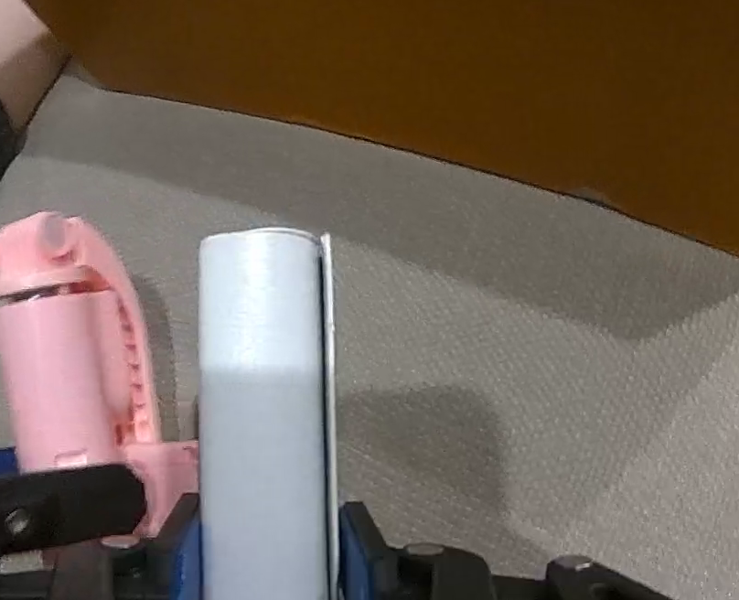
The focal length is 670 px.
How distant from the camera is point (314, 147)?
23.3cm

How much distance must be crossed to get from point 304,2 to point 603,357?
12.6 cm

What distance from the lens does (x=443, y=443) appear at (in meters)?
0.180

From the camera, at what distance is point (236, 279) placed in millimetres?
112

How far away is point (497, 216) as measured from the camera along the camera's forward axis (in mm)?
204

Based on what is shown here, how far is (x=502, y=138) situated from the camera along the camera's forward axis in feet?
0.623

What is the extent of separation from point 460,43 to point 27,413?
13.9cm

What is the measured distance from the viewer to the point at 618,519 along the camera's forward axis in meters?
0.159

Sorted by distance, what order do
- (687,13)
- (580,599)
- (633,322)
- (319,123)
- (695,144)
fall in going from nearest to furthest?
(580,599) → (687,13) → (695,144) → (633,322) → (319,123)

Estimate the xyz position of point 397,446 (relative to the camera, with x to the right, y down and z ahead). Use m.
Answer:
(0.008, 0.040, 0.182)

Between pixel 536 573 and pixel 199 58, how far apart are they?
0.195 meters

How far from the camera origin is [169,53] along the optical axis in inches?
8.81

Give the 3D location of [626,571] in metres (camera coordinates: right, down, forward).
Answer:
(0.068, 0.067, 0.154)

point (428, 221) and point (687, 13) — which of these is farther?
point (428, 221)

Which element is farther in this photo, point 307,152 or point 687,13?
point 307,152

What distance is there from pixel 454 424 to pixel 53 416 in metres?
0.104

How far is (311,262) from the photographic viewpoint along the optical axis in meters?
0.117

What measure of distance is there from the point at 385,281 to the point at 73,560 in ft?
0.470

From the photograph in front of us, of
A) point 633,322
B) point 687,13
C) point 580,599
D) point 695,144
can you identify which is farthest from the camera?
point 633,322

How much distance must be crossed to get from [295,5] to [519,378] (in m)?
0.119

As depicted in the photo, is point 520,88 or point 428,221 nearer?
point 520,88

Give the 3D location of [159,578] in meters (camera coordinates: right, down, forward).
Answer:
(-0.026, 0.036, 0.078)

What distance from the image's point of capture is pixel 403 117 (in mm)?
204
